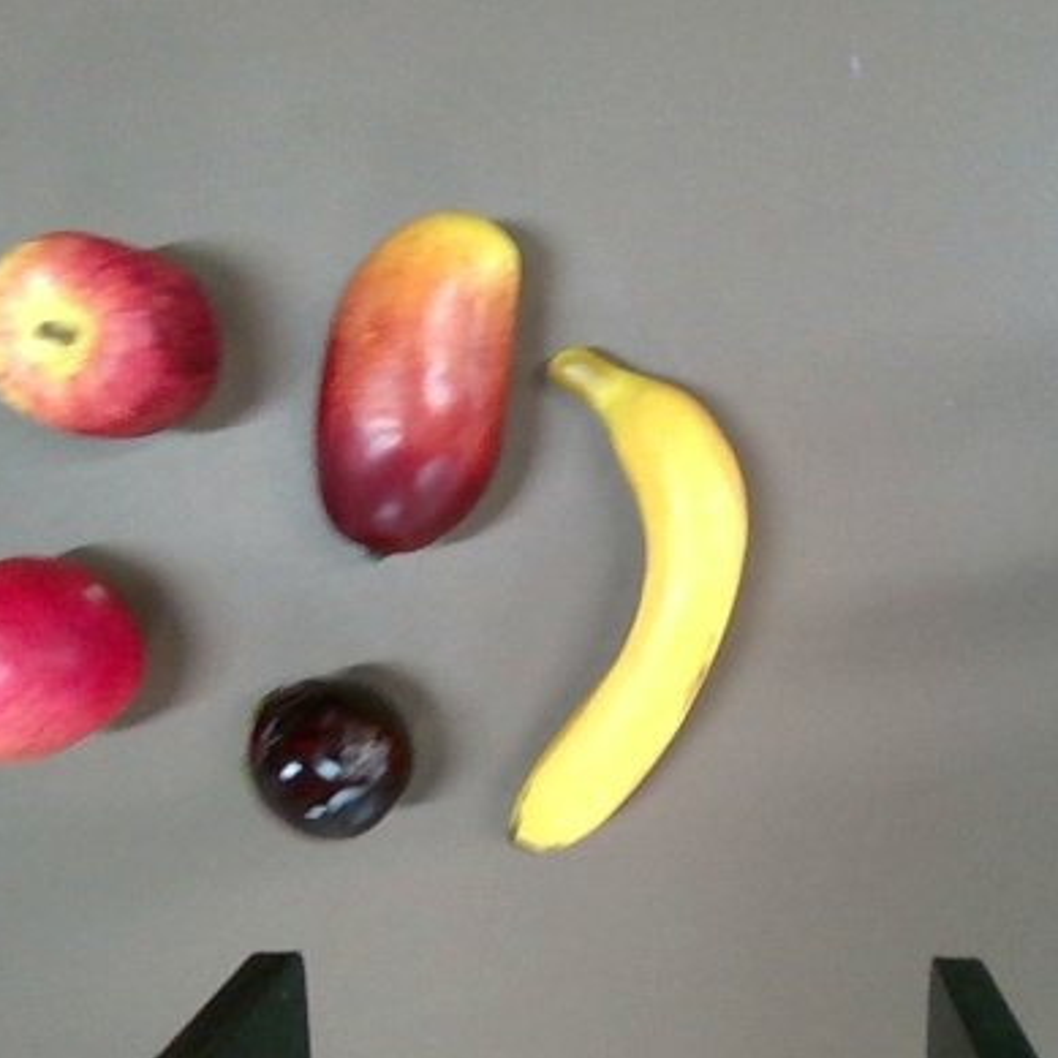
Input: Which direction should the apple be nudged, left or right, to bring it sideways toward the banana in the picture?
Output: Right.
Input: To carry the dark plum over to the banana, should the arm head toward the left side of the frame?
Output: No.
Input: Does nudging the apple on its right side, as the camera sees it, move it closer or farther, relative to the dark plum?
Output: Farther.
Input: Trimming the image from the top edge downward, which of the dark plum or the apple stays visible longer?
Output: The dark plum.
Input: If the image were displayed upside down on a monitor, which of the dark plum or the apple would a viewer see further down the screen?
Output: The apple.
